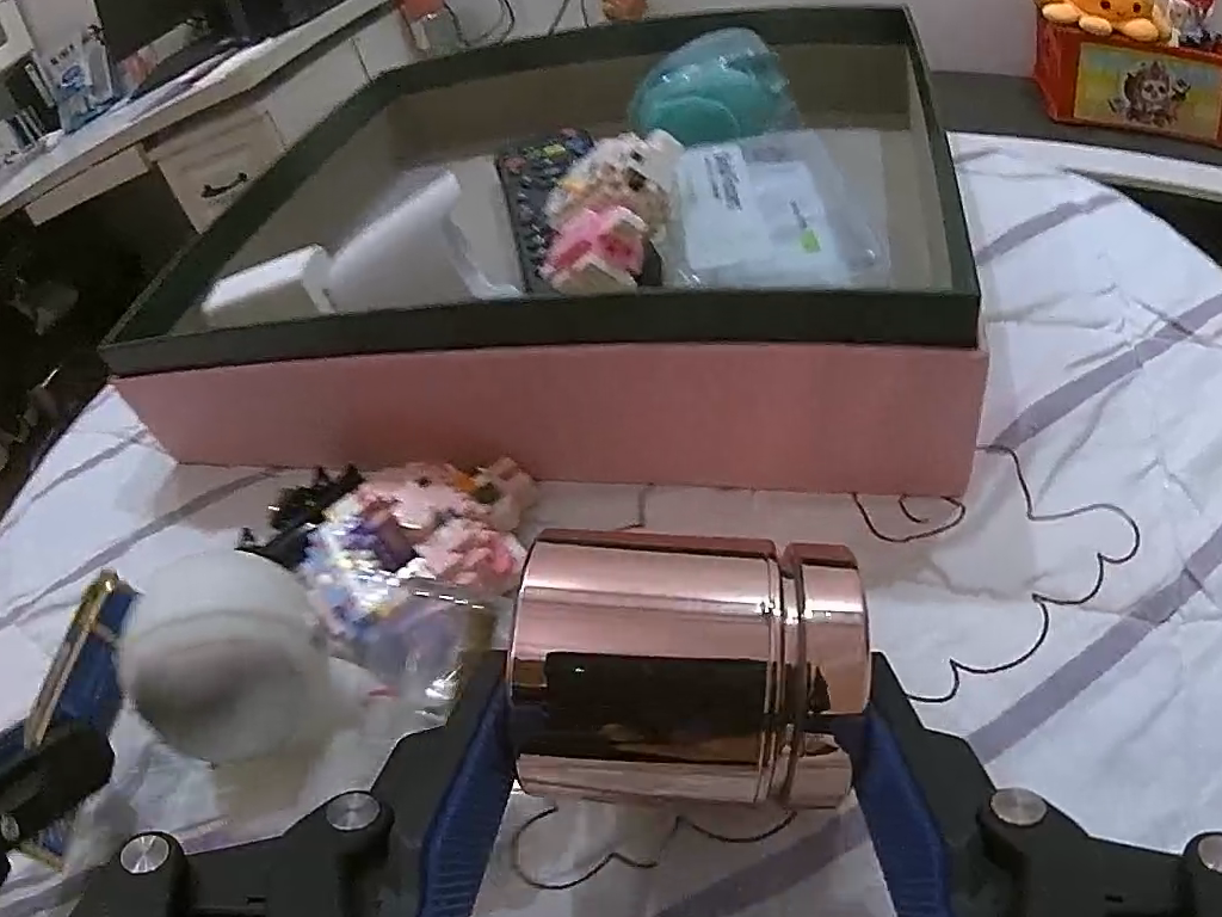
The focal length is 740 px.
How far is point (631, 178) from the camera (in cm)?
19.5
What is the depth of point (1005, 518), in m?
0.165
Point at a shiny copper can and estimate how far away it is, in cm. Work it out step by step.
Pixel: (668, 668)
Opposite edges: (508, 661), (868, 675)
Span in the image = sqrt((868 - 508)^2 + (675 - 661)^2) = 360 px
Real span ≈ 5.1 cm
Distance = focal length * real span / span in the image = 740 * 5.1 / 360 = 10.5 cm
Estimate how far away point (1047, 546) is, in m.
0.158
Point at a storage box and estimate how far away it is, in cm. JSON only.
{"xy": [1099, 80], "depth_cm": 83.8}
